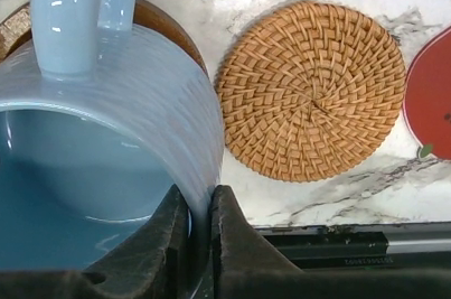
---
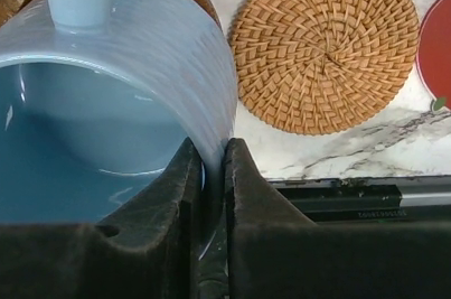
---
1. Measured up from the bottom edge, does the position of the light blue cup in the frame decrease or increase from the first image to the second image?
increase
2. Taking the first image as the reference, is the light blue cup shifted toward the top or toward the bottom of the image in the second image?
toward the top
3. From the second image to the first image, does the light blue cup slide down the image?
yes
